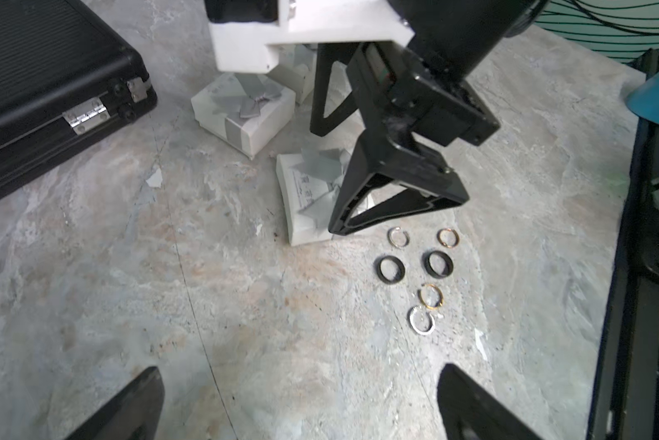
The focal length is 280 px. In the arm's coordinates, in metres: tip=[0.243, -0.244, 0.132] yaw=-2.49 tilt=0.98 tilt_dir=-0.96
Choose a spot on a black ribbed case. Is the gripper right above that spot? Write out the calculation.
Black ribbed case: pixel (5, 79)
Going straight down, the gripper lands at: (292, 377)
Error right in the image ≈ -0.242 m
Error up in the image ≈ 0.204 m
Image right, in the arm's axes = (cos(yaw), sin(yaw)) = (cos(-2.49), sin(-2.49)) = (-0.795, -0.606)
Image up, in the arm's axes = (-sin(yaw), cos(yaw)) = (0.606, -0.795)
Move = error right * image right + error up * image up = -0.242 * (-0.795, -0.606) + 0.204 * (0.606, -0.795) = (0.316, -0.016) m
Target = tip + move = (0.243, -0.244) + (0.316, -0.016) = (0.559, -0.260) m
Distance to move = sqrt(0.316^2 + (-0.016)^2) = 0.316 m
Lined up (within 0.02 m)? 0.316 >= 0.02, so no
